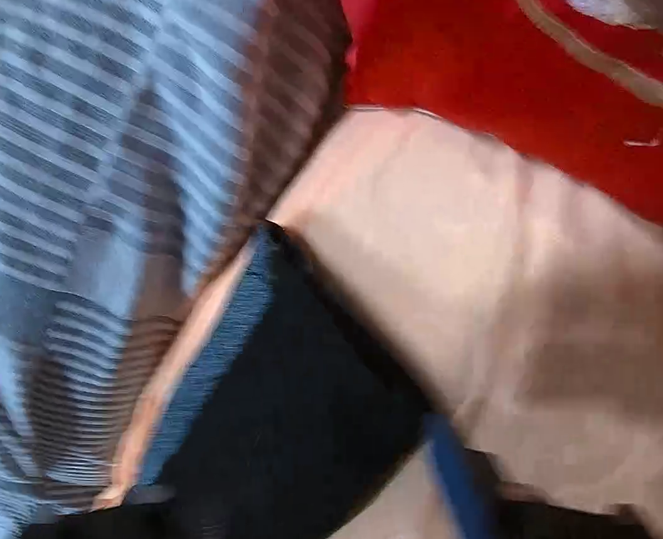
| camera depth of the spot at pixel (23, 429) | 0.242 m |
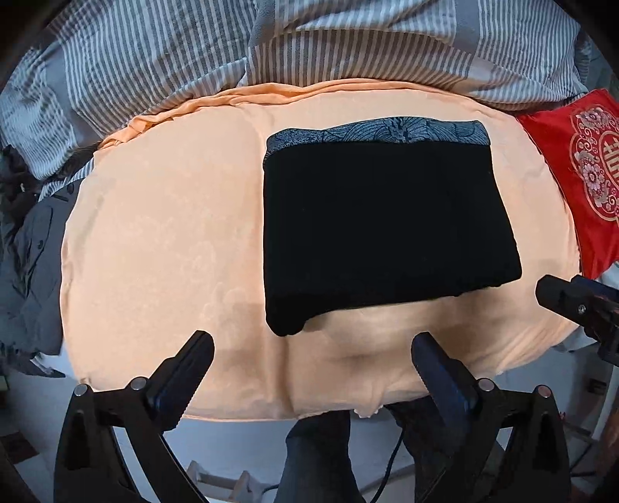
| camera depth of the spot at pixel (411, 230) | 0.201 m |
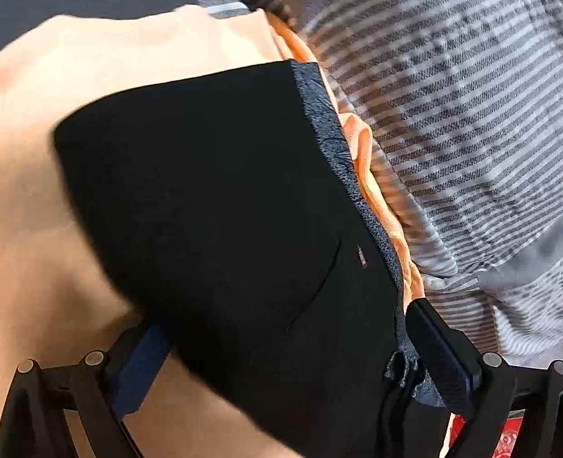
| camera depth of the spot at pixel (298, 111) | 0.166 m |
